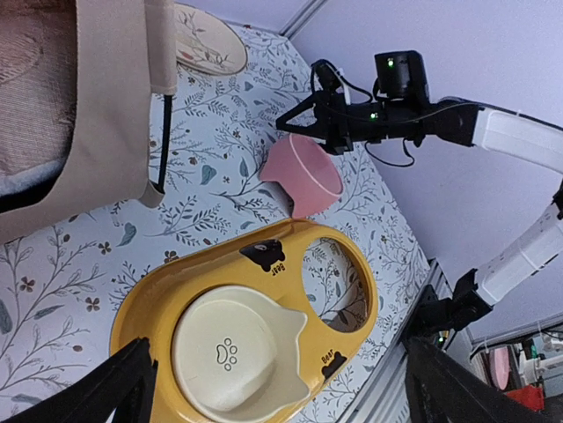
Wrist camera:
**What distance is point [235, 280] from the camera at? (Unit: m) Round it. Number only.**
0.27

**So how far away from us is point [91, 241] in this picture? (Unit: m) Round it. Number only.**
0.24

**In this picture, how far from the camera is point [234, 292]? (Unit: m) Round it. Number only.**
0.26

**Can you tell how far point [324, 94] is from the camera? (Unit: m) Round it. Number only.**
0.38

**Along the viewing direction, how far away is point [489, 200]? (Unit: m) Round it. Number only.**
0.57

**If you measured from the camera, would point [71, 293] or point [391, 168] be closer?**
point [71, 293]

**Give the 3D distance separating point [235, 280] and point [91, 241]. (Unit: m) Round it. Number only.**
0.14

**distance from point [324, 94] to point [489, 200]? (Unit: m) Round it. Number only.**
0.48

